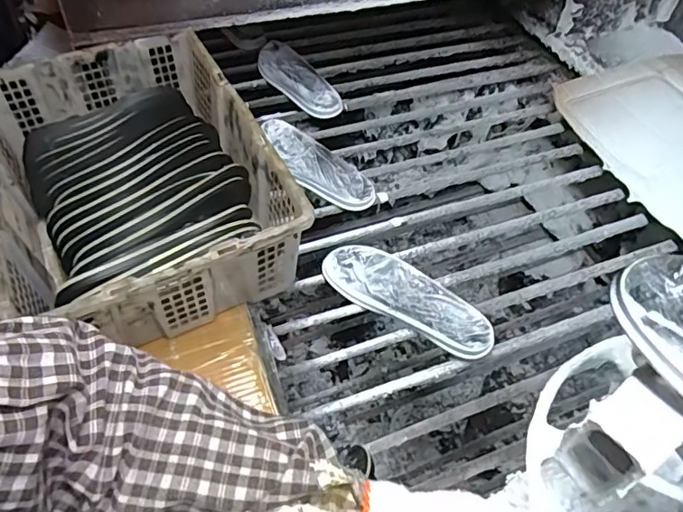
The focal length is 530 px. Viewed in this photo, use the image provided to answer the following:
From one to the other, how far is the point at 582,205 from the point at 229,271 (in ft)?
2.25

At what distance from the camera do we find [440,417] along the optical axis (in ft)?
2.40

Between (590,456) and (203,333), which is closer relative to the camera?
(590,456)

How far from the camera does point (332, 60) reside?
4.013ft

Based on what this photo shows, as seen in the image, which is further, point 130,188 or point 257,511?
point 130,188

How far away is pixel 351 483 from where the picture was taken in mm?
358

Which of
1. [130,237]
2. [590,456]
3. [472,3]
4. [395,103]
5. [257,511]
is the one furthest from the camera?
[472,3]

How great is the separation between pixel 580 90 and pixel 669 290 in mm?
892

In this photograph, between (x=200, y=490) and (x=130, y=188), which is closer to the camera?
(x=200, y=490)

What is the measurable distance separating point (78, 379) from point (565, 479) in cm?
49.0

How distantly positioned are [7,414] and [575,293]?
50.07 inches

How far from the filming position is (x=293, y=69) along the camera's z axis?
112.2cm

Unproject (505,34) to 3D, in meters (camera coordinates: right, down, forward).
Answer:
(0.420, -0.570, 1.336)

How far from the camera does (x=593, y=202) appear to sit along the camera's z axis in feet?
3.28

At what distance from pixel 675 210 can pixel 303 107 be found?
2.341ft

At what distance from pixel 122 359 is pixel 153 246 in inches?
13.37

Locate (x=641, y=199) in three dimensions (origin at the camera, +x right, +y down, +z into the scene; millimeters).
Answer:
(538, -105, 971)

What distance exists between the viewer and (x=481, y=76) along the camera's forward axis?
1225mm

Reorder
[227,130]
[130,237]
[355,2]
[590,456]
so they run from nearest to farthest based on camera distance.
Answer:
[590,456], [130,237], [227,130], [355,2]

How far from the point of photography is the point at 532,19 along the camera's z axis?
4.229ft

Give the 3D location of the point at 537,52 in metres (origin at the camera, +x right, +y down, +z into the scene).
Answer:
(0.480, -0.503, 1.287)

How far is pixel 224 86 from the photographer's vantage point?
0.79m

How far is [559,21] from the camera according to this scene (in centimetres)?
122.6
